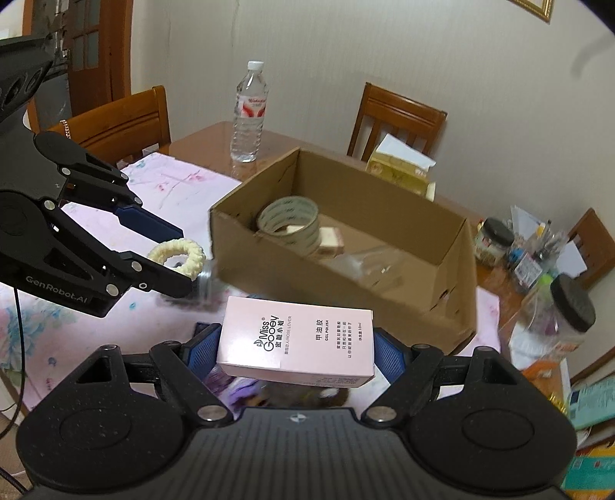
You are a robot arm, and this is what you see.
Looking through the camera, the surface at x=153, y=75 is about 144.9 cm away.
From the surface at x=192, y=174 to the surface at x=462, y=399 it is 54.8 cm.
The distance between the lens and the surface at x=410, y=204 is 39.6 cm.
The distance between the lens and the surface at x=83, y=108 is 162.8 cm.
The distance of the surface at x=410, y=204 from the surface at x=101, y=166 is about 38.8 cm.
Weighing the surface at x=161, y=60 against the surface at x=192, y=174 for camera distance, the nearer is the surface at x=192, y=174.
